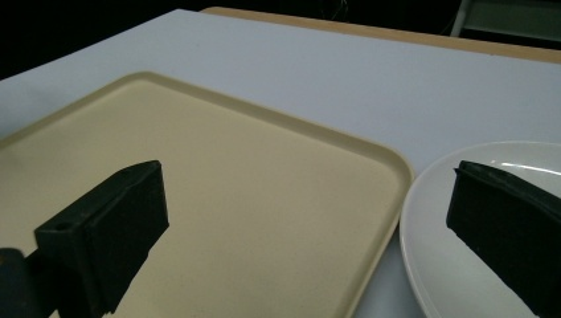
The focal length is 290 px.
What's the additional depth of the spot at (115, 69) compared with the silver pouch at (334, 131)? I can't spot any silver pouch.
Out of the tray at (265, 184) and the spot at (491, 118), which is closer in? The tray at (265, 184) is closer to the camera.
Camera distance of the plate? It's about 16.5cm away.
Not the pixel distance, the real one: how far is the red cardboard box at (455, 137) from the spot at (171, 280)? This photo doesn't show any red cardboard box.
